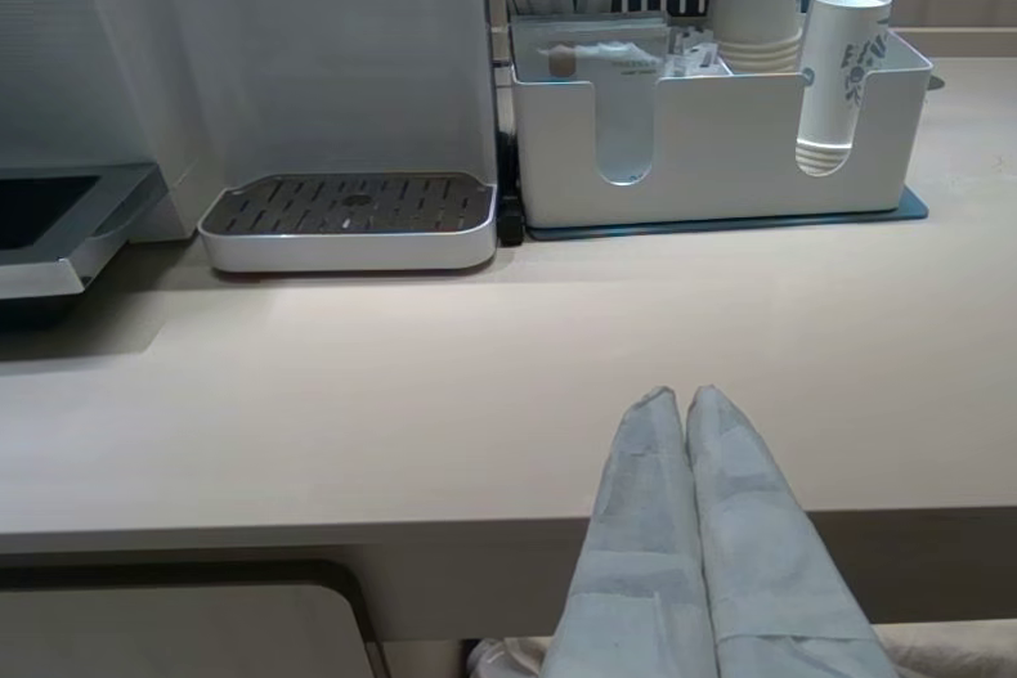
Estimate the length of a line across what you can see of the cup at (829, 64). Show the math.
True size ≈ 4.5 cm
Edge pixels: (801, 61), (869, 70)
Size in pixels = √((869 - 801)² + (70 - 61)²) = 69 px
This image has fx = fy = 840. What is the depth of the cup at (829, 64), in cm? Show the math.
Distance = focal length · true size / size in pixels = 840 · 4.5 / 69 = 54.8 cm
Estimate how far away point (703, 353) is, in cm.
48.6
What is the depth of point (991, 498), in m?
0.399
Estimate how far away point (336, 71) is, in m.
0.551
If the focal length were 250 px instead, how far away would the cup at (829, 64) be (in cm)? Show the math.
Distance = focal length · true size / size in pixels = 250 · 4.5 / 69 = 16.3 cm
